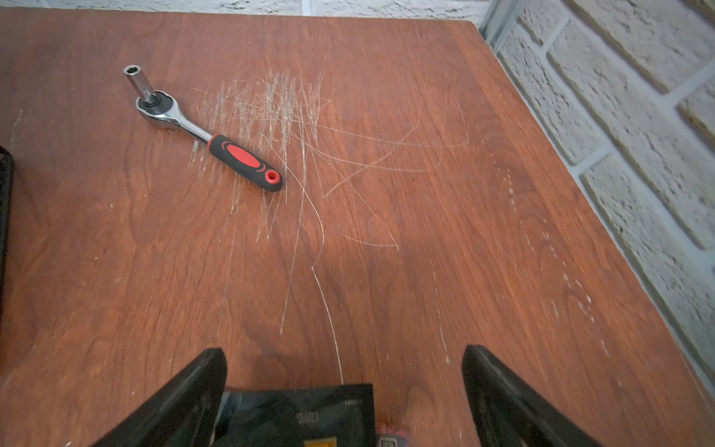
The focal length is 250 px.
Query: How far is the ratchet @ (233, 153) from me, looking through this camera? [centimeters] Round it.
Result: 18
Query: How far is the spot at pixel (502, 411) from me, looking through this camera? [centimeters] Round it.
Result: 8
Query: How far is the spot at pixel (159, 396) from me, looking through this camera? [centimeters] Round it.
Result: 7
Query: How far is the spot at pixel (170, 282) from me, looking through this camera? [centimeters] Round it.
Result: 16
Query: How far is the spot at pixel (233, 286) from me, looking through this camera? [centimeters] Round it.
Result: 16
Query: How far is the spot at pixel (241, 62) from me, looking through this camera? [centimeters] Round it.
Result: 26
